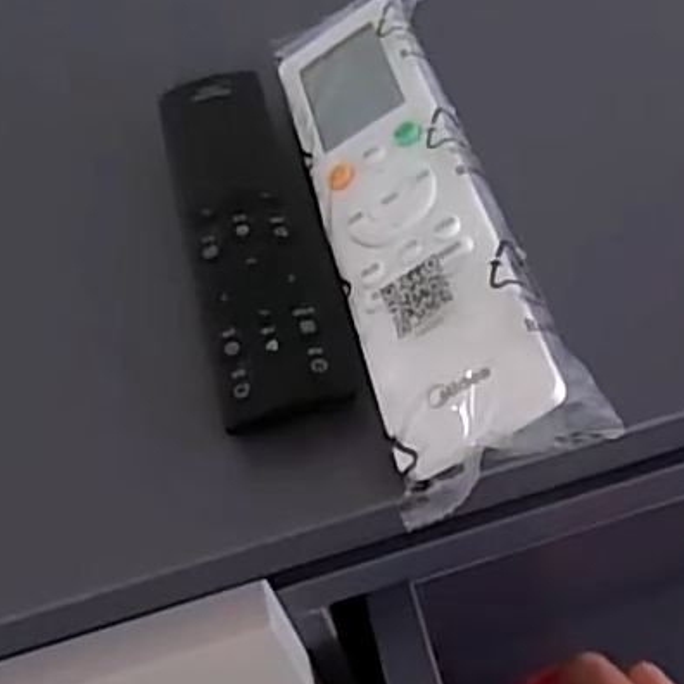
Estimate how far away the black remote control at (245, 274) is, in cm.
31.9
